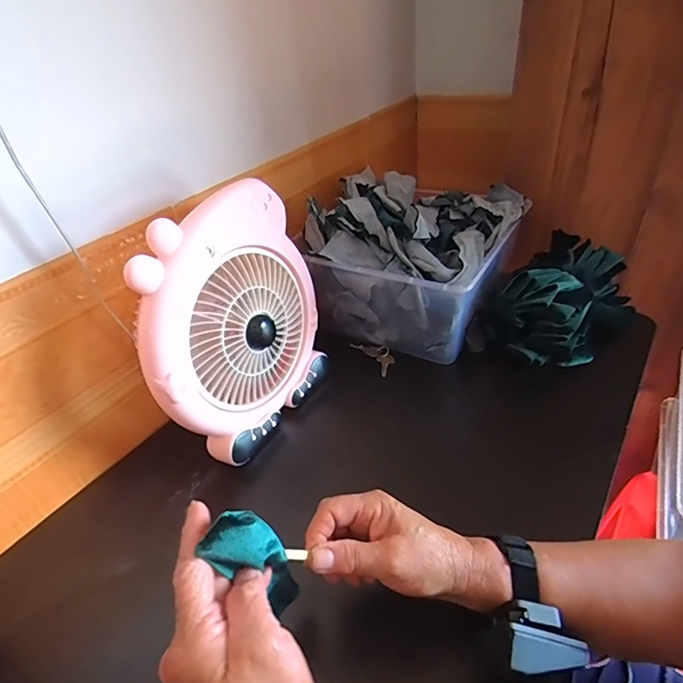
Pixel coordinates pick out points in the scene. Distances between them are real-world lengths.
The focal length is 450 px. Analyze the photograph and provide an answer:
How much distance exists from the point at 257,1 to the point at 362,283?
379 millimetres

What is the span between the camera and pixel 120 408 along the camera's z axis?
0.547 m

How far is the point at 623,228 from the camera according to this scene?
2.249 feet

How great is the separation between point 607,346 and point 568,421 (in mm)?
129

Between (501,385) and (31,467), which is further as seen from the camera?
(501,385)

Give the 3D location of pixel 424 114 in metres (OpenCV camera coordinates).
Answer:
(0.182, -0.496, 0.979)

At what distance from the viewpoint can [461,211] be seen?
26.21 inches

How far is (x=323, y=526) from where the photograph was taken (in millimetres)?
337

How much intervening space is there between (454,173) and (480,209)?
0.463m

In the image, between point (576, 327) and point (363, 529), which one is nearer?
point (363, 529)

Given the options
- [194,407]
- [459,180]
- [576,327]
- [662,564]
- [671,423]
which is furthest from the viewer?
[459,180]

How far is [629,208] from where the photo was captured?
25.65 inches

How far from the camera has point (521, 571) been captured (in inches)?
13.08

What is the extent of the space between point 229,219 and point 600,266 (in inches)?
20.39

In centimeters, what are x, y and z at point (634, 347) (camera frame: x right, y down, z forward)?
(40.7, 0.8, 62.3)

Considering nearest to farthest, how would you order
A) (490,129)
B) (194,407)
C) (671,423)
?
(194,407), (671,423), (490,129)

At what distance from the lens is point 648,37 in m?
0.533

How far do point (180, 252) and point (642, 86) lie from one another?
63.8 centimetres

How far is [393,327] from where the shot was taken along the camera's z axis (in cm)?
65.0

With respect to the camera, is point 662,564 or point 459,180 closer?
point 662,564

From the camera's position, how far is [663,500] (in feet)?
1.949

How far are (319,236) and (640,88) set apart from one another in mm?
476

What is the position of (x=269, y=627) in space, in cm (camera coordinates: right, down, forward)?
(-3.8, 15.3, 23.9)
